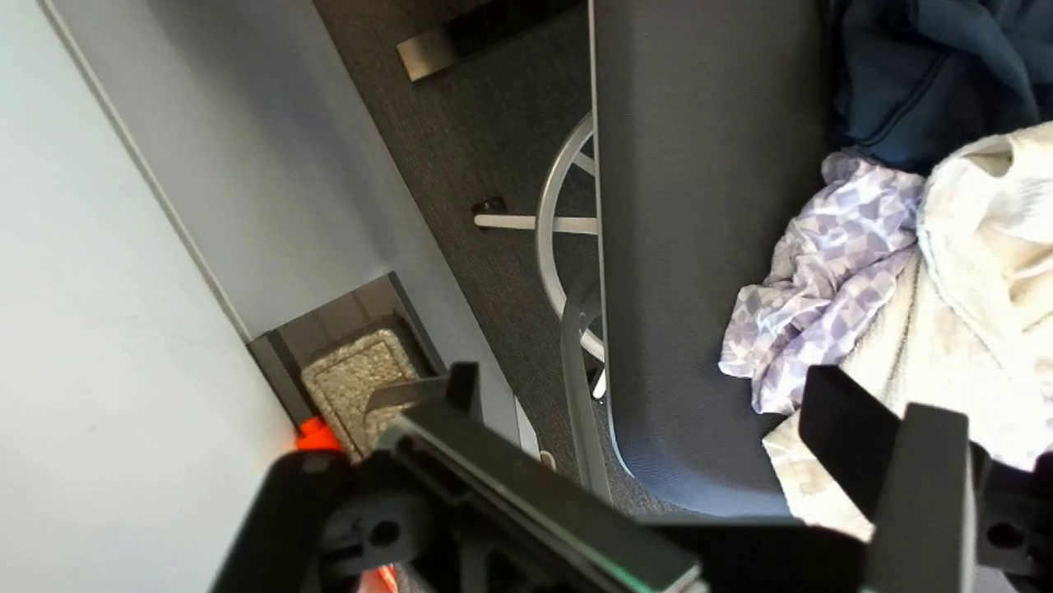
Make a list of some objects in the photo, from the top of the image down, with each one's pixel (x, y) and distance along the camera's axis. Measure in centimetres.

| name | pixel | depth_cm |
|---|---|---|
| dark blue cloth | [919, 81] | 39.1 |
| purple patterned cloth | [838, 262] | 44.4 |
| cream towel | [967, 326] | 43.3 |
| gray speckled sponge | [341, 382] | 28.7 |
| orange plastic object | [315, 434] | 29.1 |

